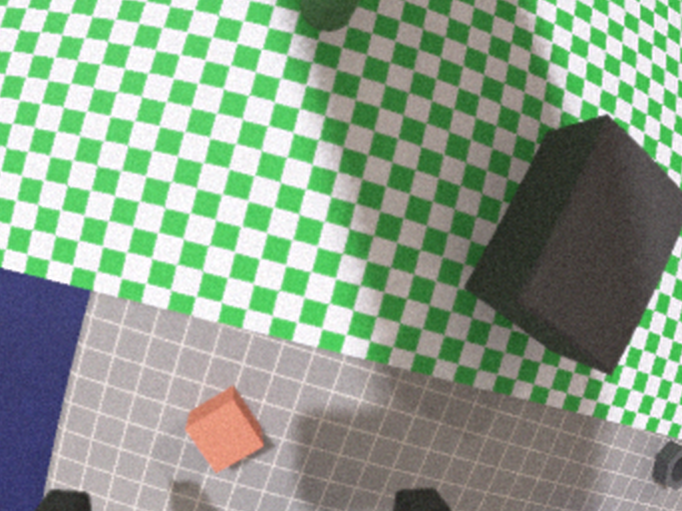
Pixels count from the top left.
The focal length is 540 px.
Query: the block near (583,242) further from lens than the nut near (667,460)
Reply YES or NO.
Result: NO.
Query: How far back from the lens is point (465,352)? Report lengths in meters. Number only.
Result: 0.192
Query: Any idea how far point (465,352) is from the block near (583,242)? Report lengths in meters. Number only.
Result: 0.061
Query: Estimate how far from the lens the cube near (224,430) is. Report lengths in meters. Number only.
Result: 0.159
Query: what depth is point (294,208) at
Report lengths in meters. Number only.
Result: 0.178
Query: depth from camera for point (551,190)
Report lengths in meters. Number only.
Result: 0.167
Query: does point (527,234) sit further than 0.2 metres away from the lens
Reply YES or NO.
Result: NO.
